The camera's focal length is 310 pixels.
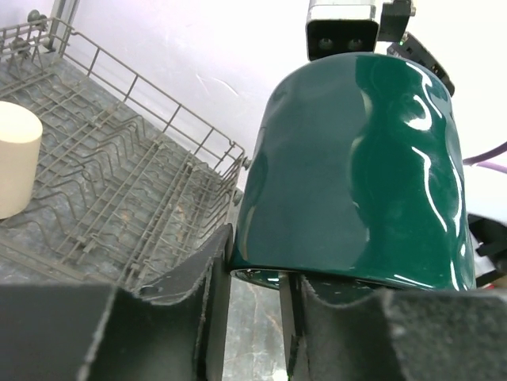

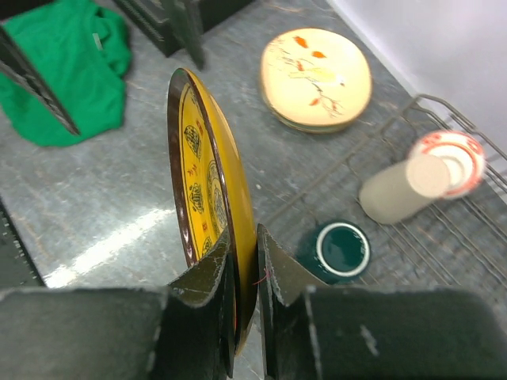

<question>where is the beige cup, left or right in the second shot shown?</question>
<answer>right</answer>
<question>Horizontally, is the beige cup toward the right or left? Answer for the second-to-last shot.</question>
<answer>left</answer>
